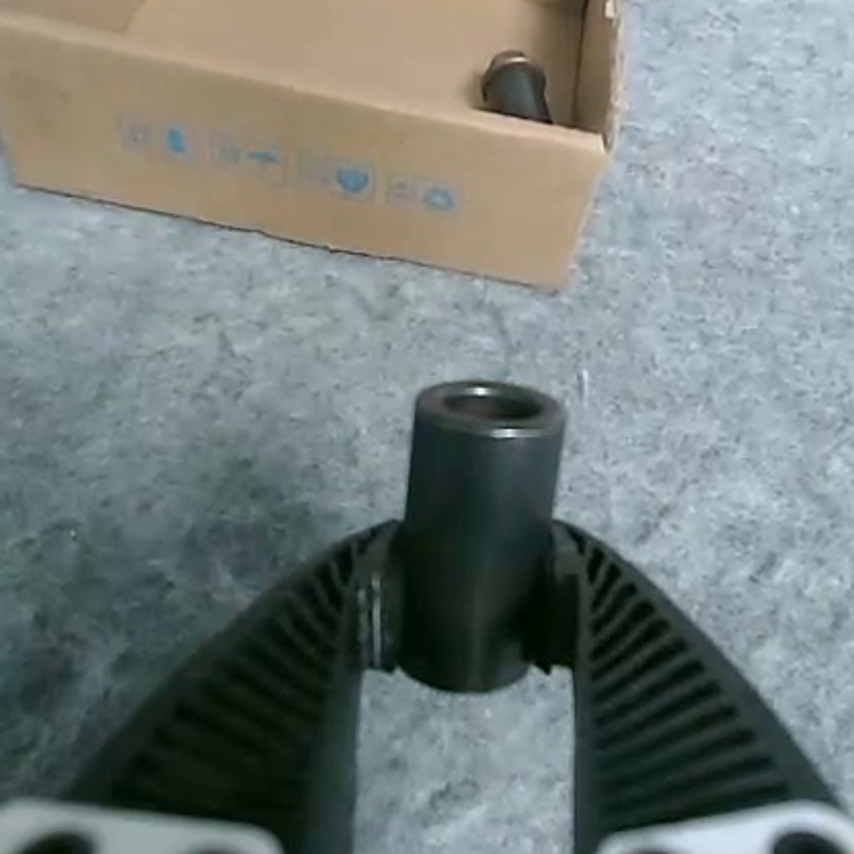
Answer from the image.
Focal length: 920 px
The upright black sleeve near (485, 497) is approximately 2.0 centimetres in width.
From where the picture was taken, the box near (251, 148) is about 22.8 centimetres away.
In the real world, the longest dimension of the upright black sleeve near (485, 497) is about 4.2 centimetres.
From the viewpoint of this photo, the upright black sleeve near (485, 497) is 11.6 centimetres away.
